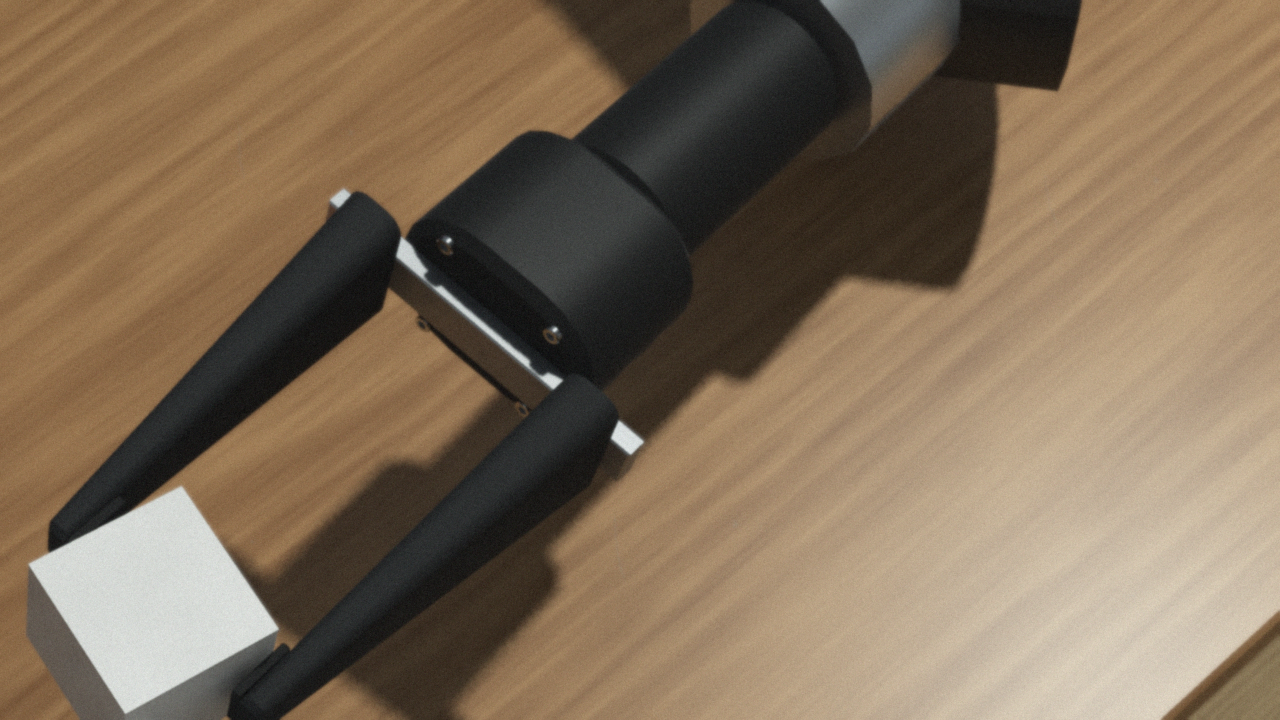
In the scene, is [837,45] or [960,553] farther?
[960,553]

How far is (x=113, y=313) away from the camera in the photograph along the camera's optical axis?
0.741 m

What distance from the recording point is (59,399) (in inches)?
28.64

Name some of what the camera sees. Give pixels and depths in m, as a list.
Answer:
- block [147, 617]: 0.530 m

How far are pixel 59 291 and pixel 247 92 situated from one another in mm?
88

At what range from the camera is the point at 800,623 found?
2.289ft

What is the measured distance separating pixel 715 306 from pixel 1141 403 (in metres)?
0.129

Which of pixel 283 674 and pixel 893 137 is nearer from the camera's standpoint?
pixel 283 674

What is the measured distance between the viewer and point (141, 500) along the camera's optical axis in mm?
571

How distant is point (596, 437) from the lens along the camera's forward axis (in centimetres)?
58.0

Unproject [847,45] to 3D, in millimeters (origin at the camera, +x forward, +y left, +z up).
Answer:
(649, -54, 82)

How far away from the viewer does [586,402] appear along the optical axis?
1.899 feet

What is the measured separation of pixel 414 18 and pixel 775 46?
0.607ft

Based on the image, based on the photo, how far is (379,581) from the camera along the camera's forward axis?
1.816 ft

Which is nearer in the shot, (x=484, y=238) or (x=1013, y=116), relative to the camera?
(x=484, y=238)

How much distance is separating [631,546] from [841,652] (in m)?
0.067

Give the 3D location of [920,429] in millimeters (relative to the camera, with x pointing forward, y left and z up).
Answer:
(727, -82, -20)

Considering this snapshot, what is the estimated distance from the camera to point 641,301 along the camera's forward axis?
0.602 metres
